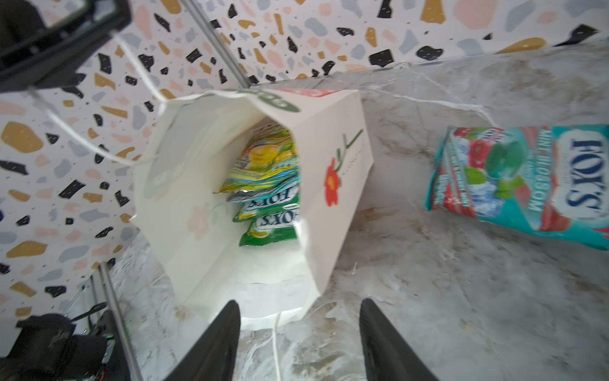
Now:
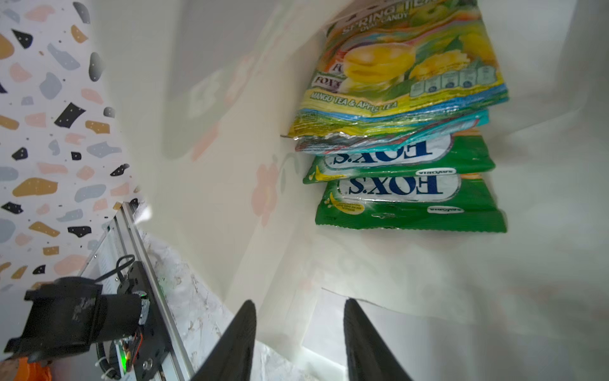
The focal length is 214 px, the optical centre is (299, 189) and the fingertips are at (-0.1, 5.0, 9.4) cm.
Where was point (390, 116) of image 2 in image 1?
[263, 180]
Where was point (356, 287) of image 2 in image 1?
[255, 278]
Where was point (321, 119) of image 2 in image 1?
[234, 183]
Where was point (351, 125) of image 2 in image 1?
[248, 185]
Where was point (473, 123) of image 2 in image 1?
[297, 181]
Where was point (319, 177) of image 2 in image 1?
[240, 216]
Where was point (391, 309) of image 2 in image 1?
[269, 284]
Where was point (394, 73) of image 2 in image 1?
[270, 159]
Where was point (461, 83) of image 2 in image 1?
[286, 165]
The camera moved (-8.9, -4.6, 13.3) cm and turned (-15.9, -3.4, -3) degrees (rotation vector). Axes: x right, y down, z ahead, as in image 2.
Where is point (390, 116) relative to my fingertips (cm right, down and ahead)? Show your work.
Match in image 1: (263, 180)
Lens distortion: small
Without the rotation = (263, 180) rotated by (15.9, 3.4, 3) degrees = (277, 117)
Shift in x = 277 - 390 = -113 px
Pixels from centre = 277 - 299 = -22 px
Depth = (focal length * move right - pixels from centre * move ahead) / shift = (214 * (-8.9) - (-22) * 13.3) / (-113) = (-1904.6 - (-292.6)) / (-113) = -1612 / (-113) = 14.3 cm
Right of the camera ~ 6.1 cm
Down from the camera ~ -4.5 cm
From the fingertips = (right, down, depth) - fingertips = (6.1, -4.5, 14.3) - (-0.1, 5.0, 9.4) = (6.2, -9.5, 4.9) cm
If I closed now, would that point be between the fingertips? no
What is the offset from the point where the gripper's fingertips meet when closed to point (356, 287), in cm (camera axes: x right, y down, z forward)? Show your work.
Match in image 1: (255, 278)
Lens distortion: small
Without the rotation = (255, 278) rotated by (15.9, 3.4, 3) degrees = (268, 212)
Shift in x = 268 - 356 = -88 px
Pixels from centre = 268 - 299 = -31 px
Depth = (focal length * move right - pixels from centre * move ahead) / shift = (214 * (-8.9) - (-31) * 13.3) / (-88) = (-1904.6 - (-412.3)) / (-88) = -1492.3 / (-88) = 17.0 cm
Right of the camera ~ 4.5 cm
Down from the camera ~ 7.3 cm
From the fingertips = (right, down, depth) - fingertips = (4.5, 7.3, 17.0) - (-0.1, 5.0, 9.4) = (4.6, 2.3, 7.6) cm
If I closed now, would that point be between the fingertips? no
